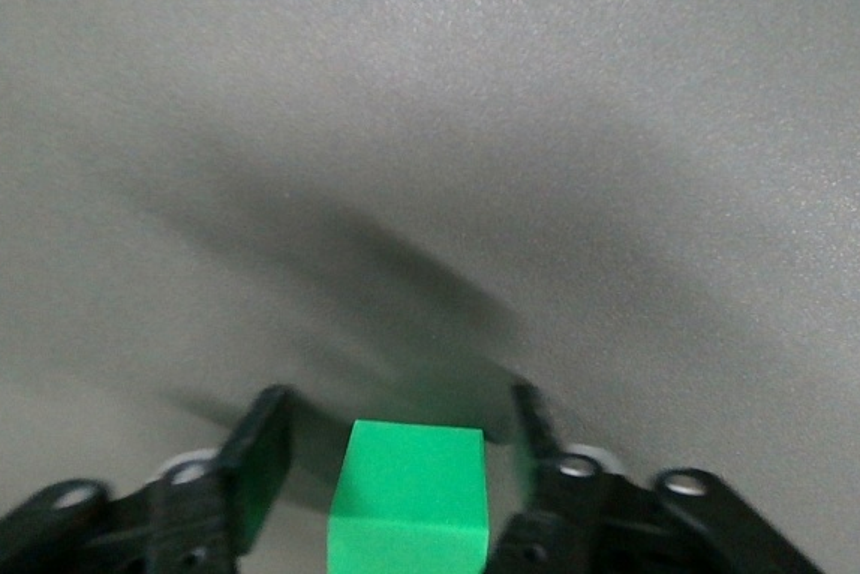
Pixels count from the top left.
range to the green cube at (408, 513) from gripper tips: 4.1 cm
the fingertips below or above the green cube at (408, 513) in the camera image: above
